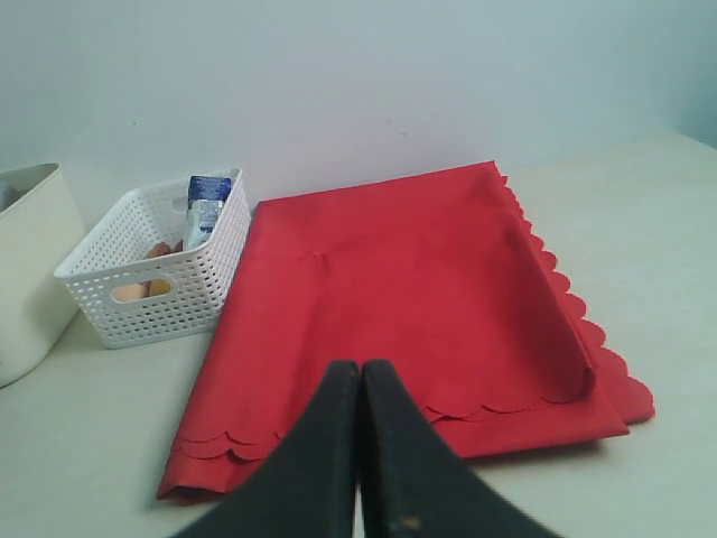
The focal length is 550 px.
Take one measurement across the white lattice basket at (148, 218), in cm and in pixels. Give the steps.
Real size ~ 17.3 cm
Opposite edges: (63, 283), (243, 244)
Size in pixels = sqrt((243 - 63)**2 + (283 - 244)**2) = 184 px
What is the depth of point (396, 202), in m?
0.661
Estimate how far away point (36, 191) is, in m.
0.561
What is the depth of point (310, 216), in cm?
66.7
